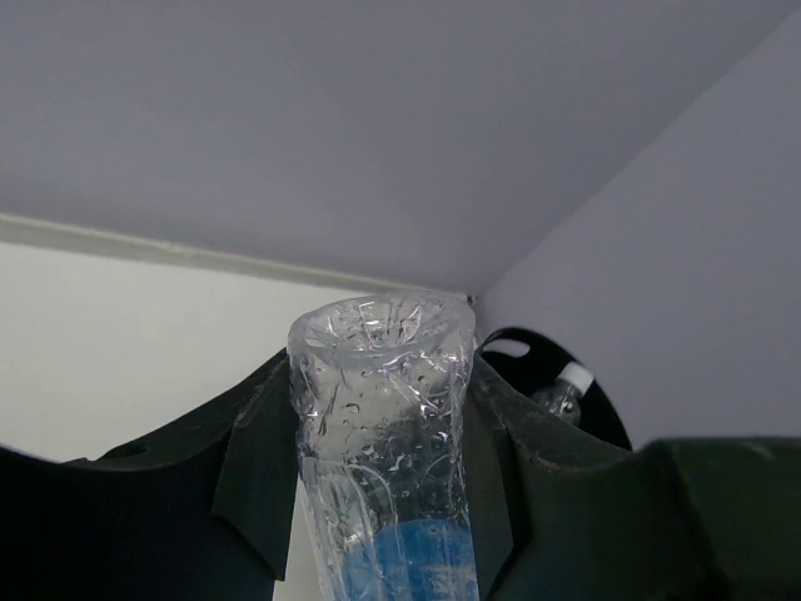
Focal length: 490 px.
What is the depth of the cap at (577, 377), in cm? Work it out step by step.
True size ~ 3.2 cm
Edge pixels: (563, 368), (589, 385)
Size in pixels = sqrt((589 - 563)**2 + (385 - 368)**2) = 31 px
Depth = focal length * true size / size in pixels = 490 * 3.2 / 31 = 50.6 cm
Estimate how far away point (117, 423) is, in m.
0.460
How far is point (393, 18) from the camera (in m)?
0.462
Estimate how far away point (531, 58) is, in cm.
53.8
